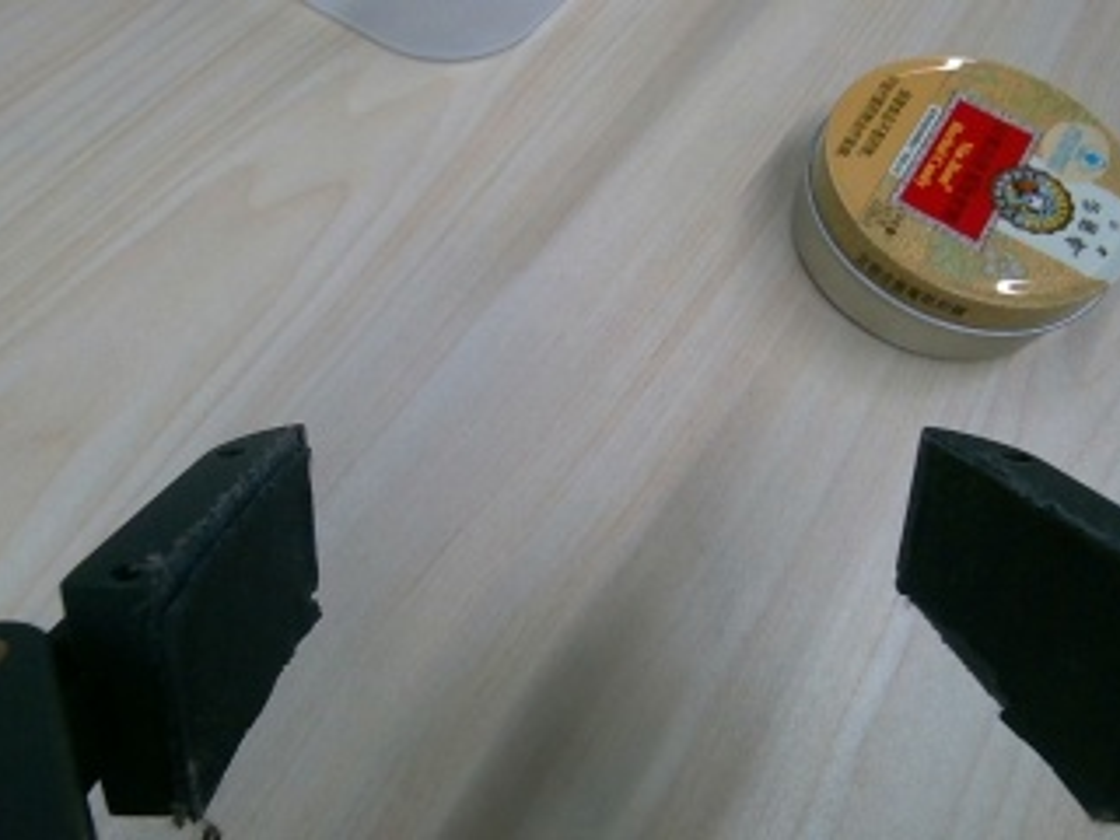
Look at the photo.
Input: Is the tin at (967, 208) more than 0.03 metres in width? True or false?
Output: True
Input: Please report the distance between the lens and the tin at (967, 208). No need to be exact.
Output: Estimated at 16 centimetres.
